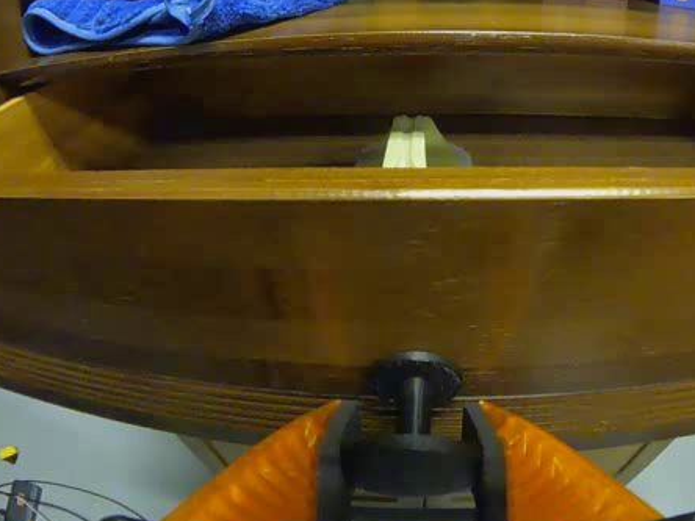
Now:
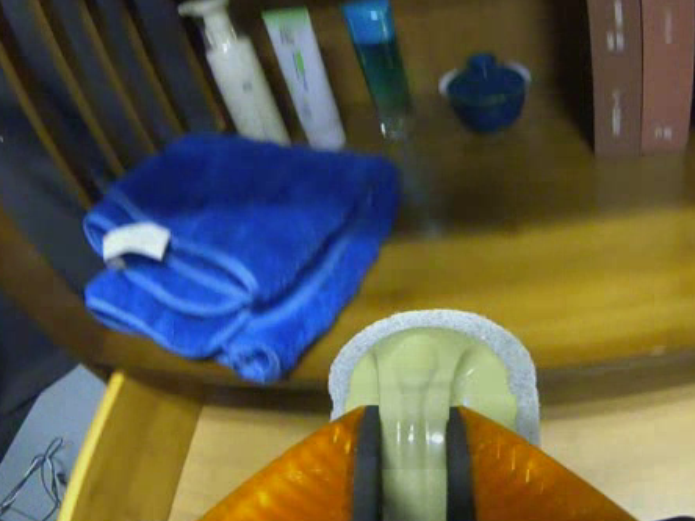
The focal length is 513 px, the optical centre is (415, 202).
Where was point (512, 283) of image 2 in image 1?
[464, 22]
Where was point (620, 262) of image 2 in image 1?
[566, 17]
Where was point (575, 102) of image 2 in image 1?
out of view
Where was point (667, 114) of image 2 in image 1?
out of view
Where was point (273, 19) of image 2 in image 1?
out of view
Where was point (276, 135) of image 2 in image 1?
out of view
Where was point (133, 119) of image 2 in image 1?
out of view
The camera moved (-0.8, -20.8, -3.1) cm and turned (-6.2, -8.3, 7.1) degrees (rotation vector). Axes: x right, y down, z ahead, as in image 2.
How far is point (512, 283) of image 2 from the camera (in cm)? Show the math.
In image 1: (464, 22)
Lens distortion: too large to triangulate
Depth by eye ≈ 28.5 cm
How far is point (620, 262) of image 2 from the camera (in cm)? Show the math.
In image 1: (566, 17)
Lens distortion: too large to triangulate
Depth by eye ≈ 27.9 cm
